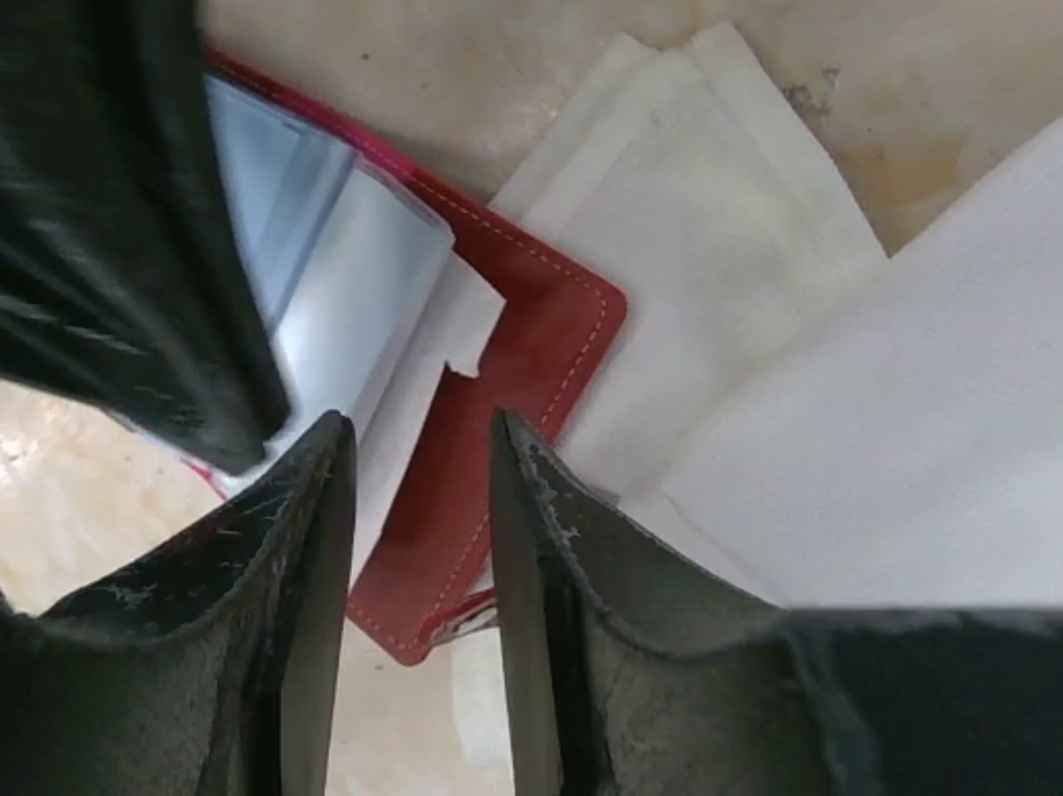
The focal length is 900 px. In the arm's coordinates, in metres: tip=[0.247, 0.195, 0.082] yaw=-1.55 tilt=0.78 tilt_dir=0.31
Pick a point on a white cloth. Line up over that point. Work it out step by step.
White cloth: at (1026, 435)
Spot straight below the gripper: (483, 374)
Error right in the picture ≈ 0.101 m
Error up in the picture ≈ -0.002 m
Picture right, in the arm's axes = (cos(yaw), sin(yaw)) = (cos(-1.55), sin(-1.55)) = (0.021, -1.000)
Picture up, in the arm's axes = (-sin(yaw), cos(yaw)) = (1.000, 0.021)
Move = error right × picture right + error up × picture up = 0.101 × (0.021, -1.000) + (-0.002) × (1.000, 0.021) = (0.000, -0.101) m
New position = tip + move = (0.247, 0.195) + (0.000, -0.101) = (0.247, 0.094) m
Distance to move = √(0.000² + (-0.101)²) = 0.101 m
Lined up before the move (within 0.02 m)? 0.101 ≥ 0.02, so no
